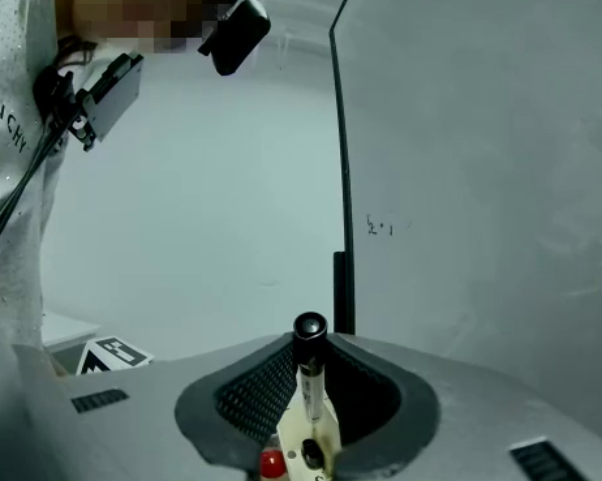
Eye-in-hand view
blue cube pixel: Not found
